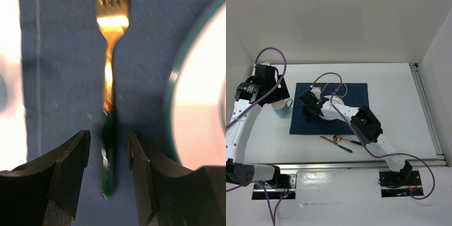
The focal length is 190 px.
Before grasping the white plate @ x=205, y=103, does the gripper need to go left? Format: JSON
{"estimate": false}
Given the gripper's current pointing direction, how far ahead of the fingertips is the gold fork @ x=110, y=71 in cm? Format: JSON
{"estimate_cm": 3.2}
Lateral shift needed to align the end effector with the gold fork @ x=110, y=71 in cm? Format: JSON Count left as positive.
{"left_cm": -0.2}
